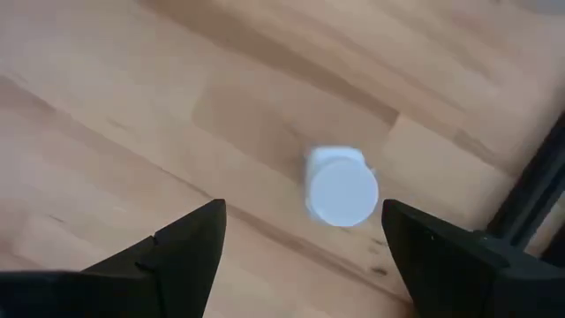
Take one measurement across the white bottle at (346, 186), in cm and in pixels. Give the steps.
Actual span ≈ 4.1 cm
Opposite edges: (305, 186), (377, 186)
Span in pixels = 377 - 305 = 72 px
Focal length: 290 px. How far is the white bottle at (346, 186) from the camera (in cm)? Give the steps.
Depth = focal length × actual span / span in pixels = 290 × 4.1 / 72 = 16.5 cm
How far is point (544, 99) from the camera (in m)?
0.238
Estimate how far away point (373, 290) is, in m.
0.255
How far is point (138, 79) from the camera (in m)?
0.241
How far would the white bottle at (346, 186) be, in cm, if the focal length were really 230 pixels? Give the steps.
Depth = focal length × actual span / span in pixels = 230 × 4.1 / 72 = 13.1 cm
